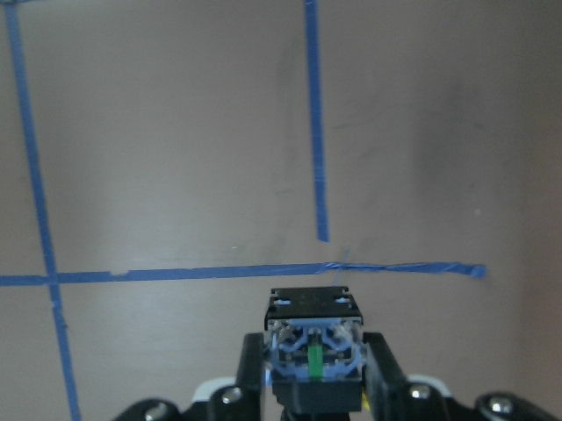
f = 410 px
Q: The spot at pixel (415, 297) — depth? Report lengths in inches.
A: 13.8
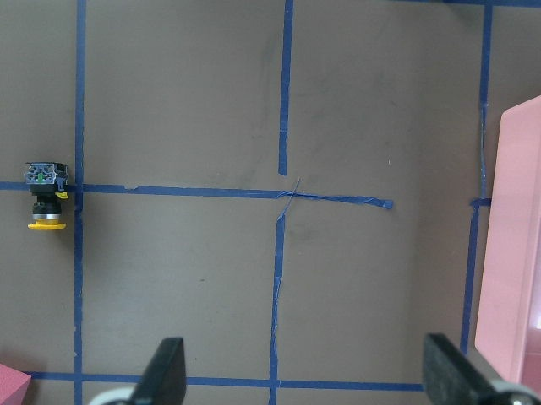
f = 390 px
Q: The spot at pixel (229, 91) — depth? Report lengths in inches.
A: 18.2
